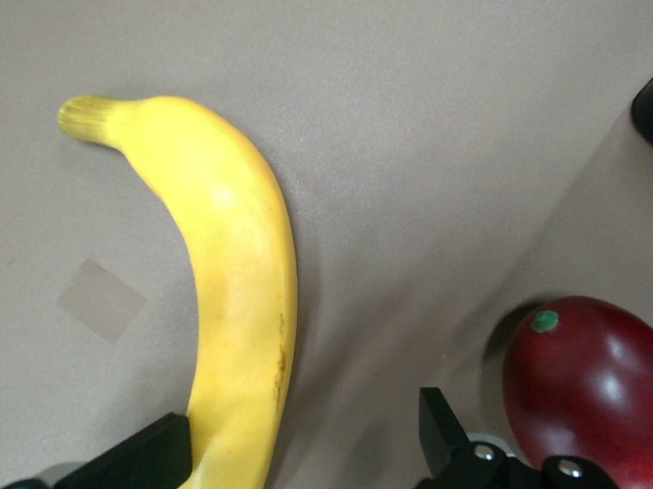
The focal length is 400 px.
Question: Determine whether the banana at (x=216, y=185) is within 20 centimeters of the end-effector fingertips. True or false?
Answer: True.

